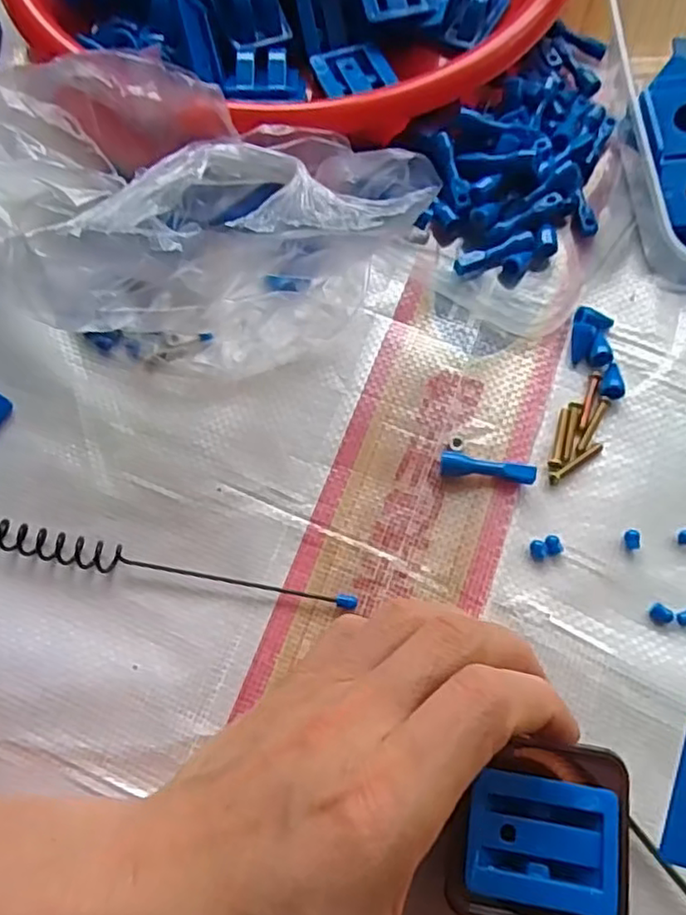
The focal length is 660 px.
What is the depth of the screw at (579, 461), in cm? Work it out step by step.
Edge pixels: (548, 481), (602, 443)
Physical size ≈ 2.7 cm
Size in the image = √((602 − 548)² + (481 − 443)²) = 66 px
Distance = focal length × physical size / size in the image = 660 × 2.7 / 66 = 27.0 cm
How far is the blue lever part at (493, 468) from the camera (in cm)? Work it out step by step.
Edge pixels: (439, 462), (537, 474)
Physical size ≈ 3.9 cm
Size in the image = √((537 − 439)² + (474 − 462)²) = 99 px
Distance = focal length × physical size / size in the image = 660 × 3.9 / 99 = 26.0 cm
